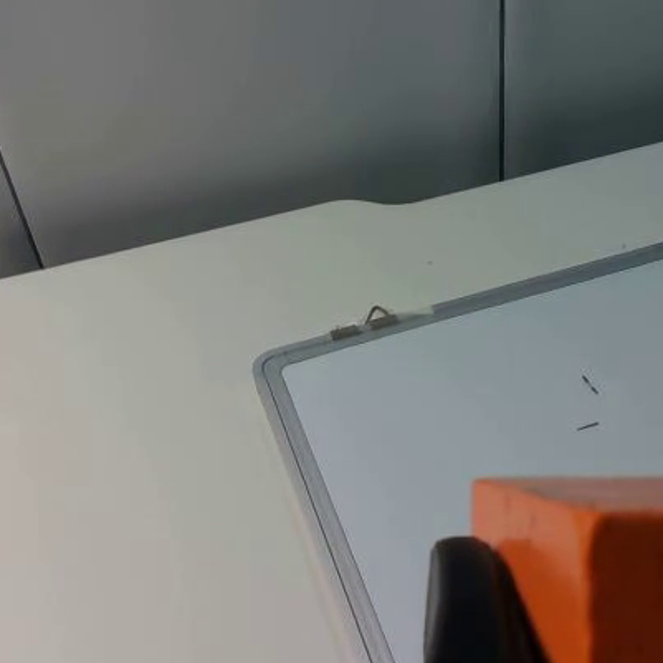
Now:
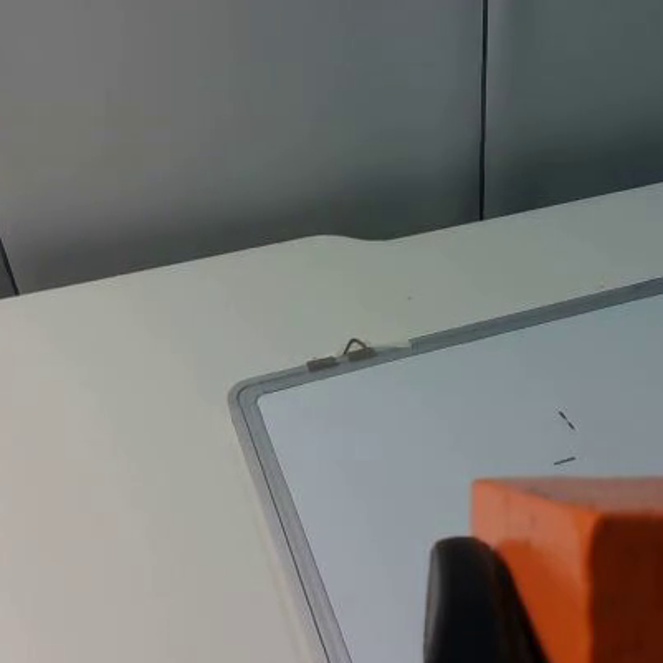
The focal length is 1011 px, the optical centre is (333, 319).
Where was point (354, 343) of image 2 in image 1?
[377, 310]
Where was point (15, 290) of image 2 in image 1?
[38, 261]
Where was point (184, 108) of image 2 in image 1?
[200, 77]
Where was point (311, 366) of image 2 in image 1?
[335, 335]
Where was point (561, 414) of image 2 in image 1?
[583, 377]
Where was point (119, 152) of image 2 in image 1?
[137, 123]
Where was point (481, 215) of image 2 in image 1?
[501, 174]
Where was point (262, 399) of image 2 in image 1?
[286, 369]
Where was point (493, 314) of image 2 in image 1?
[514, 278]
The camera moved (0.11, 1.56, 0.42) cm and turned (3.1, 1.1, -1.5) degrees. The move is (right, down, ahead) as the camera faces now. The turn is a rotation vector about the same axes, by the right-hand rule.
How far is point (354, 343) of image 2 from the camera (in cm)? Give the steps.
Same point in image 1: (377, 310)
Lens distortion: small
Corrected for the turn = (377, 310) rotated by (-3.1, -1.1, 1.5) degrees = (357, 366)
Shift in y = 366 - 343 = 23 px
Pixels from centre = 366 - 319 = 47 px
Depth = (focal length · move down - pixels from centre · move ahead) / shift = (1011 · 1.56 - 47 · 0.42) / 23 = (1577.16 - 19.74) / 23 = 1557.42 / 23 = 67.7 cm
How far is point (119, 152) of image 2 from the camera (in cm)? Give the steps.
Same point in image 1: (137, 123)
Lens distortion: small
Corrected for the turn = (137, 123) rotated by (-3.1, -1.1, 1.5) degrees = (123, 173)
Shift in y = 173 - 152 = 21 px
Pixels from centre = 173 - 319 = -146 px
Depth = (focal length · move down - pixels from centre · move ahead) / shift = (1011 · 1.56 - (-146) · 0.42) / 21 = (1577.16 - (-61.32)) / 21 = 1638.48 / 21 = 78.0 cm
